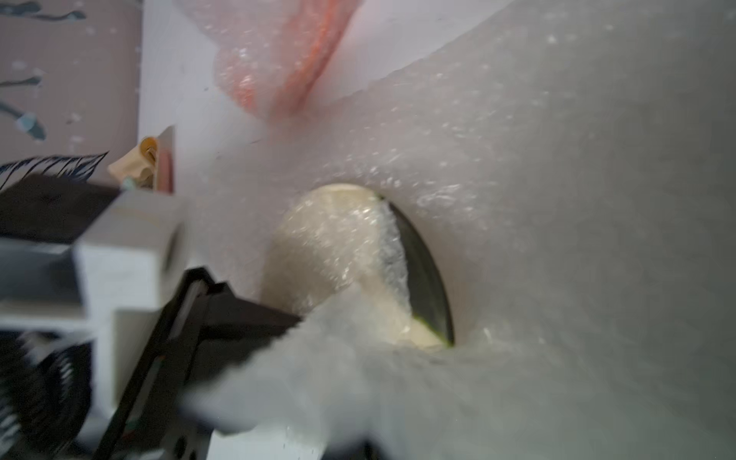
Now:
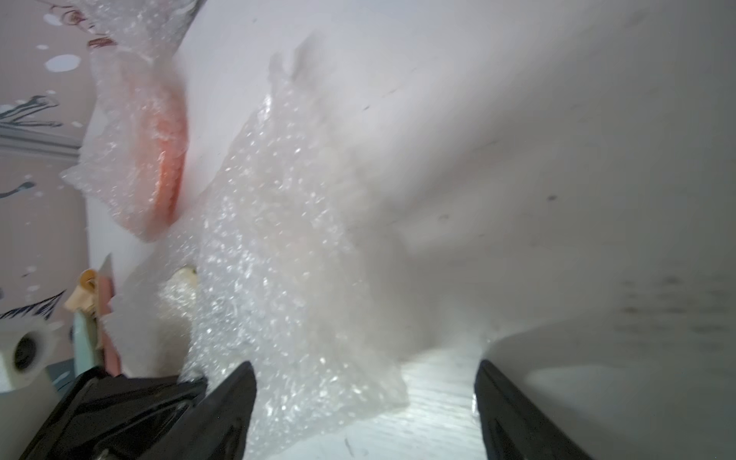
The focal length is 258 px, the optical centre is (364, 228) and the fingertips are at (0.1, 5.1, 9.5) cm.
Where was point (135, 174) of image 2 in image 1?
[288, 18]
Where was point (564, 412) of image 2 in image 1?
out of view
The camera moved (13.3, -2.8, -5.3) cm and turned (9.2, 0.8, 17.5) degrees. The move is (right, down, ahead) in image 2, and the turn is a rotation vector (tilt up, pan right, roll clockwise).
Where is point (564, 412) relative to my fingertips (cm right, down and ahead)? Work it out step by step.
Match in image 1: out of view, so can't triangulate
Estimated depth ≈ 8.0 cm
Right of the camera ≈ 6.2 cm
Down from the camera ≈ 5.4 cm
From the fingertips = (right, down, depth) - fingertips = (6.2, 5.4, 8.0) - (0.1, 5.1, 9.5) = (6.1, 0.3, -1.5) cm
If I closed now, would that point be between the fingertips? no
